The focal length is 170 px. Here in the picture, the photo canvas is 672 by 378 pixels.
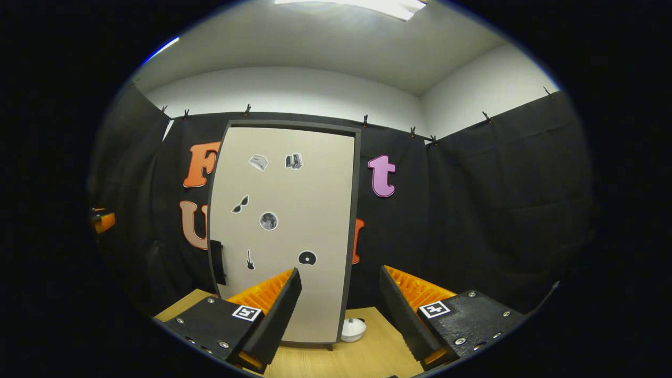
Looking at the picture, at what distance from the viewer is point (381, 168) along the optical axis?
3.982 ft

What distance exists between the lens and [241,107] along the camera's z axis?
4.526ft

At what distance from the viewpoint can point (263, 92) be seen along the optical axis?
1462 millimetres

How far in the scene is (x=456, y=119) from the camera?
44.42 inches

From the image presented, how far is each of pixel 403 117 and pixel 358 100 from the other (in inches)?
23.87

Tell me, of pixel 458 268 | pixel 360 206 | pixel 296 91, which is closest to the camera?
pixel 458 268

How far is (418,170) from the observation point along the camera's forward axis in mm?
1183

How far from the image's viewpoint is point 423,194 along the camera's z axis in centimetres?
109.6

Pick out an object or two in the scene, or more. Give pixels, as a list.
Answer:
- wooden desk (368, 358)

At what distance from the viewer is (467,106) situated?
0.974 m

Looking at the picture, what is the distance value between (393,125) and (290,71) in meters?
1.463

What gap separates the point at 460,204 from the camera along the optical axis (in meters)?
0.757

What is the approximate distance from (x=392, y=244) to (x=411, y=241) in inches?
6.27

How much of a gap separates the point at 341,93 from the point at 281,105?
0.703 meters

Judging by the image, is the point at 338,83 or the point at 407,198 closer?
the point at 407,198

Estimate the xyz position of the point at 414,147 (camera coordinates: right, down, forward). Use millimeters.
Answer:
(651, -393, 1279)

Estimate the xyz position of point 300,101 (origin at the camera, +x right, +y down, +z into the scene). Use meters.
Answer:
(-0.367, -1.034, 1.551)

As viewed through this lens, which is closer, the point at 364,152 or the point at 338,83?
the point at 364,152
